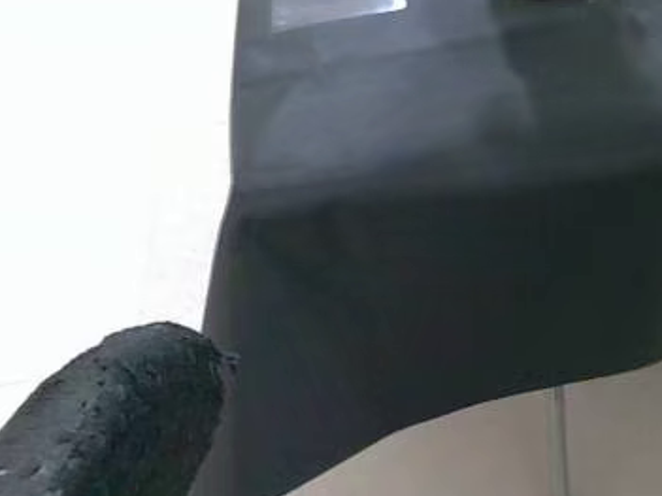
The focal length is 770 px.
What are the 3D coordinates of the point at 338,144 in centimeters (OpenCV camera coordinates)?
(0.3, -3.2, 24.3)

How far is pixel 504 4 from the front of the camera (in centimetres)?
28.2

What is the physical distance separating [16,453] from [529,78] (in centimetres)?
21.5

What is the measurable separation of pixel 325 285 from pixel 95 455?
0.575 feet

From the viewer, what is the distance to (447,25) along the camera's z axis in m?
0.280

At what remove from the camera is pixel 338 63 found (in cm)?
27.5

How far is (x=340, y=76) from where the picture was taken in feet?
0.883

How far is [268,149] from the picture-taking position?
0.247m

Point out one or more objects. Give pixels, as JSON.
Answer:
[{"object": "thin metal support", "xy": [557, 468]}]

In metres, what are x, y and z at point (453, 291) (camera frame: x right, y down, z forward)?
(0.040, 0.014, 0.248)

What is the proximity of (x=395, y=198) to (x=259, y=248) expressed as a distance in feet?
0.145

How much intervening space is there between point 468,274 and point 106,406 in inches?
7.14

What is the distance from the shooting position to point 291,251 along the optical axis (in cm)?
23.8

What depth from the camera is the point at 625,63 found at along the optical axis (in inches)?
9.62

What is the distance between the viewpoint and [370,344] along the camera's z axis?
25.7 cm
